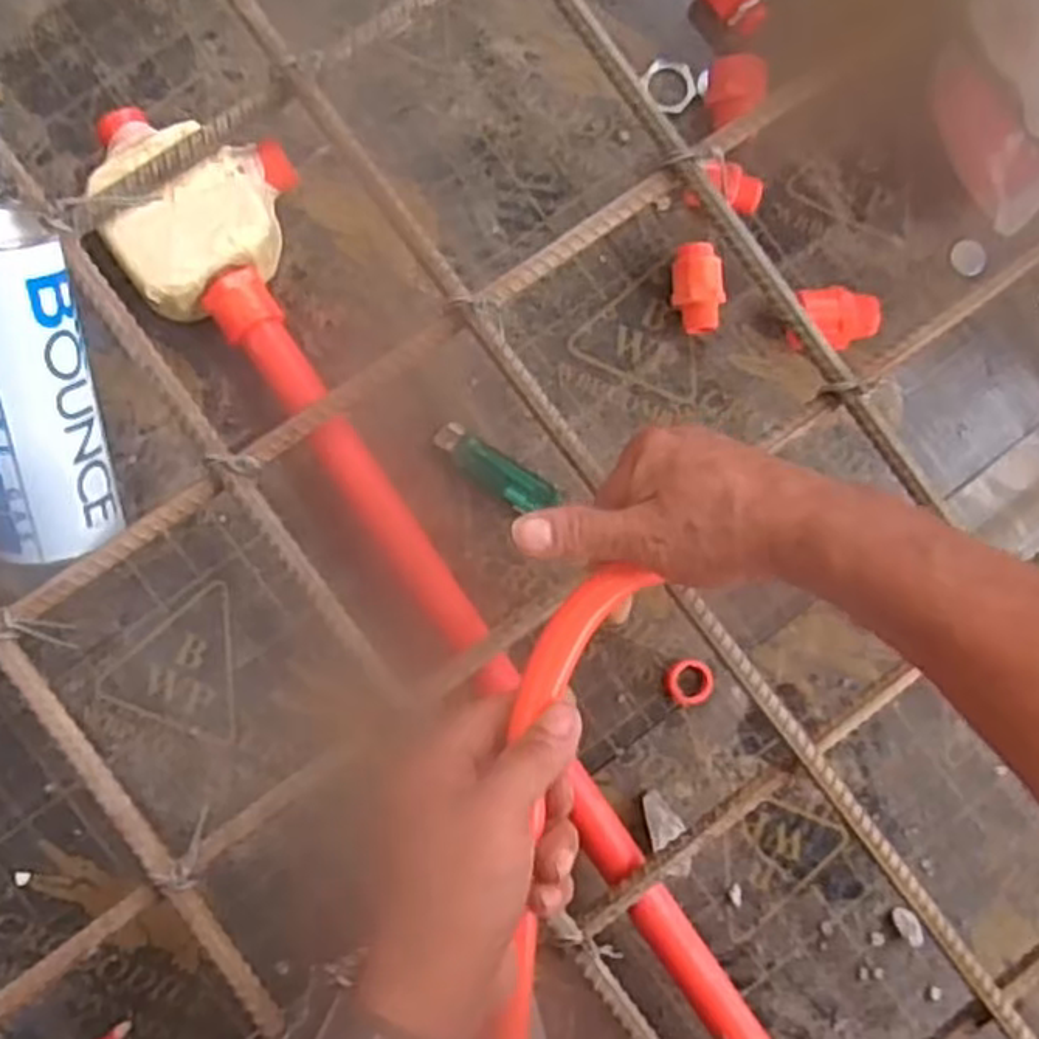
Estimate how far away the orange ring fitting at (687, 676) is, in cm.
56.5
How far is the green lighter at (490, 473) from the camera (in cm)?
56.2
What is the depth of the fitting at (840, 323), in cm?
57.0
